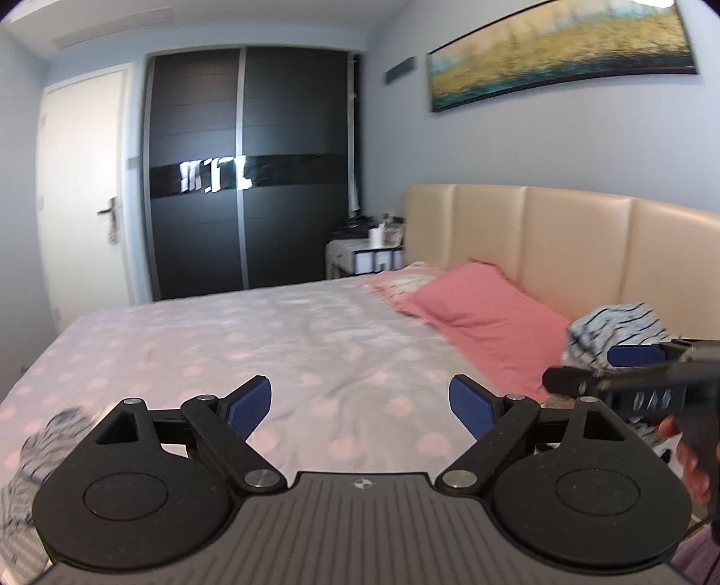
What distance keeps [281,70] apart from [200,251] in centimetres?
156.5

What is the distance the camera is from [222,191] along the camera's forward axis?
2282 mm

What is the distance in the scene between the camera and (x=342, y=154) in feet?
8.39

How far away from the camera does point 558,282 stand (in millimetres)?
1042

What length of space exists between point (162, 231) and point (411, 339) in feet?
6.90

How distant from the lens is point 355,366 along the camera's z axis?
930 mm

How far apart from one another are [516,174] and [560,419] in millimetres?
1430

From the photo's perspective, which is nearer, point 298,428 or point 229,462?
point 229,462

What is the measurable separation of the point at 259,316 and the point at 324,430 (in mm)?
760

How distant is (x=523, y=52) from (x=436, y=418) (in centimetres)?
140.3

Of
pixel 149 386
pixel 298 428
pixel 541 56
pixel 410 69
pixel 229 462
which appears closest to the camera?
pixel 229 462

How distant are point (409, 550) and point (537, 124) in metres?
1.45

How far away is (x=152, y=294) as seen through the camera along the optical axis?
2243 millimetres

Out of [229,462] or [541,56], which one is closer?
[229,462]

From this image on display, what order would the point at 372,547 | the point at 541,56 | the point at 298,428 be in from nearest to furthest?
the point at 372,547 → the point at 298,428 → the point at 541,56

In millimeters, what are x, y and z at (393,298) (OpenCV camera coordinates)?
(122, -14, 1452)

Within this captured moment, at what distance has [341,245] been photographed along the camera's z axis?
2.22m

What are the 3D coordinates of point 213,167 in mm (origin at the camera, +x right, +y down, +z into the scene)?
(-1126, -996, 2202)

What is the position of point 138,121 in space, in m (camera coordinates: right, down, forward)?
(-1.670, -1.325, 1.812)

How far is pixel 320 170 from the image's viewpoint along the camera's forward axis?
252.7cm

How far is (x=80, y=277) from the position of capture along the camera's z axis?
1.90 metres

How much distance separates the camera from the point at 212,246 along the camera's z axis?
7.721ft
